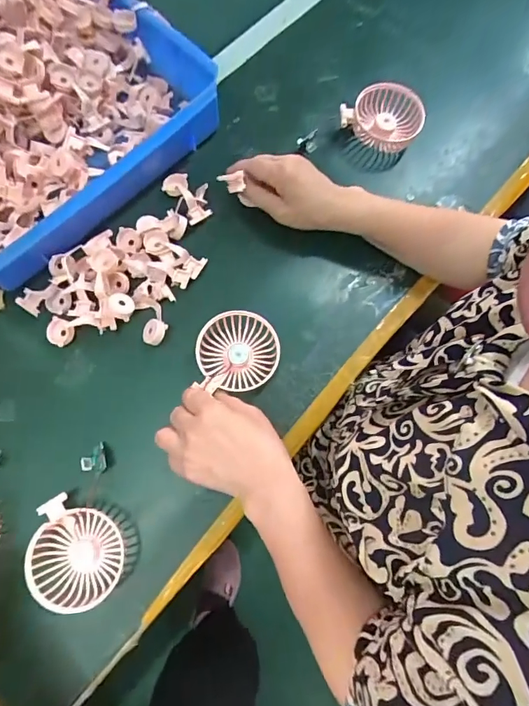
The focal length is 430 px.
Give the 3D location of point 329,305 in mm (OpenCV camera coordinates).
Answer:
(79, -57, 522)

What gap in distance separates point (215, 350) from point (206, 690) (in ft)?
1.845

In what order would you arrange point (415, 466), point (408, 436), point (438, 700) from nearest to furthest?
point (438, 700), point (415, 466), point (408, 436)

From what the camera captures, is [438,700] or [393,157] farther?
[393,157]

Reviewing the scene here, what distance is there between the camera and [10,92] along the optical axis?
0.468 m

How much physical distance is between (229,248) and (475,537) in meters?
0.398

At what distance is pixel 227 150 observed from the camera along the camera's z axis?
57.0cm

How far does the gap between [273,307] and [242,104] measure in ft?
0.855

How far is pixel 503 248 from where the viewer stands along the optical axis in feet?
1.505

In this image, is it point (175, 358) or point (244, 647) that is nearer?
point (175, 358)

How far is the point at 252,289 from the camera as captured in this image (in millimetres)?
515

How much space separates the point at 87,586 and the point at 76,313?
0.283 metres

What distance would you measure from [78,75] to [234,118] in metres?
0.191

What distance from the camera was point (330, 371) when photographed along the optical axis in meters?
0.498

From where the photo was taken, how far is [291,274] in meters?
0.524

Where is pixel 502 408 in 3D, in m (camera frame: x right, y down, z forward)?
(0.131, 0.031, 0.238)

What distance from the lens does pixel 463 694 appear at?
191 mm

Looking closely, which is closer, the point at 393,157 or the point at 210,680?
the point at 393,157

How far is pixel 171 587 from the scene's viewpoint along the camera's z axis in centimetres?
43.1

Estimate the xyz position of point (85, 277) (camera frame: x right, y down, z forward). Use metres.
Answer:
(-0.206, -0.087, 0.497)

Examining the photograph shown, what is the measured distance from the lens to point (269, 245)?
51.7 cm

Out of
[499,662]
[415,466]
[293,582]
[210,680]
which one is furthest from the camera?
[210,680]

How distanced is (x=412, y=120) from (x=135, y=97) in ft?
1.174
